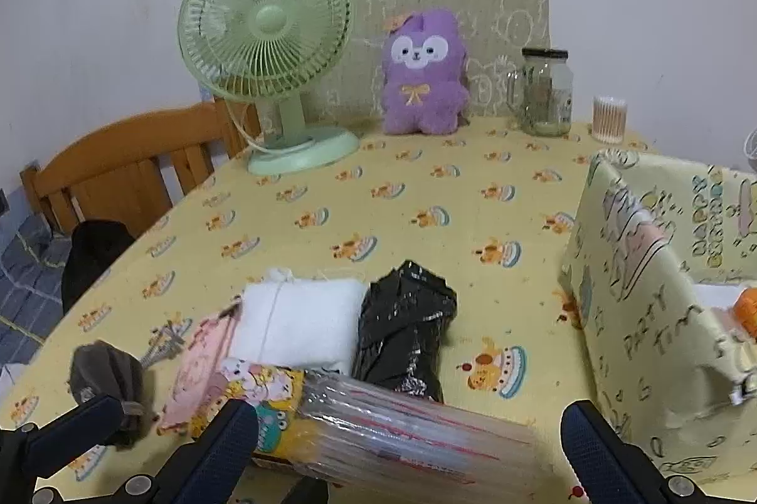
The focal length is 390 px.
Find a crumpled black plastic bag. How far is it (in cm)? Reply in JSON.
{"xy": [406, 332], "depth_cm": 19.3}
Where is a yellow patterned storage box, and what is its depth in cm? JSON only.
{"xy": [663, 316], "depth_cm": 10.8}
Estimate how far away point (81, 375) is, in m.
0.16
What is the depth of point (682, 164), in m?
0.18
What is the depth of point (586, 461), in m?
0.09
